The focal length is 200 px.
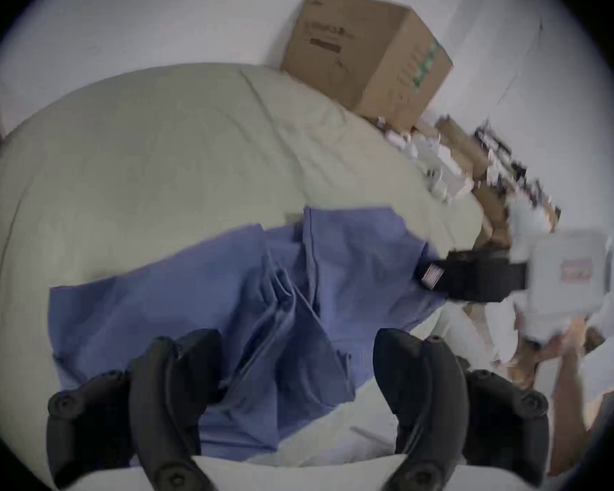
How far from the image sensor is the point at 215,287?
146 millimetres

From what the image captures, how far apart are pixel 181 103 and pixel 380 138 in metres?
0.550

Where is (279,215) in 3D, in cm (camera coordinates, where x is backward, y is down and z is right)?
(-22.5, -3.5, -3.1)

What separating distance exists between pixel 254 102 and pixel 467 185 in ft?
2.444

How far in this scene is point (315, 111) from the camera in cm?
46.5

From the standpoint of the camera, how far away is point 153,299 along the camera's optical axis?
4.82 inches

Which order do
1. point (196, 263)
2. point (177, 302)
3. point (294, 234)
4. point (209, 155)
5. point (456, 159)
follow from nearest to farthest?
point (177, 302)
point (196, 263)
point (294, 234)
point (209, 155)
point (456, 159)

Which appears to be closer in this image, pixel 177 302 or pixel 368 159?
pixel 177 302

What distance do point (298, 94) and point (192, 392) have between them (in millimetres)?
713

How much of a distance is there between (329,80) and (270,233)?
2.654 ft

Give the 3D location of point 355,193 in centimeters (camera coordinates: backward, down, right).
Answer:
(-30.8, -8.3, 7.8)

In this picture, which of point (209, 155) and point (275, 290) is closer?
point (275, 290)

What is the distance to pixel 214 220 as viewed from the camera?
19.1 cm

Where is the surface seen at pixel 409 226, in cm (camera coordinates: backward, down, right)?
(-32.4, -3.4, 18.0)

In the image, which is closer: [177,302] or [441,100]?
[177,302]

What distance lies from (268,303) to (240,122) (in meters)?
0.326

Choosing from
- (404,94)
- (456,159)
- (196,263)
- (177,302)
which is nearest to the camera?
(177,302)

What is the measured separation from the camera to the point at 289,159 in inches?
11.45

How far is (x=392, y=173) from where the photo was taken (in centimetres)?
42.1

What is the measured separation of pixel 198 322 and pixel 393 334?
13.0cm

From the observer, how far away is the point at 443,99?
133.2 centimetres

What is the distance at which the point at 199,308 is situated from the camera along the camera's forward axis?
5.24 inches

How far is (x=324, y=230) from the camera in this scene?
0.688ft
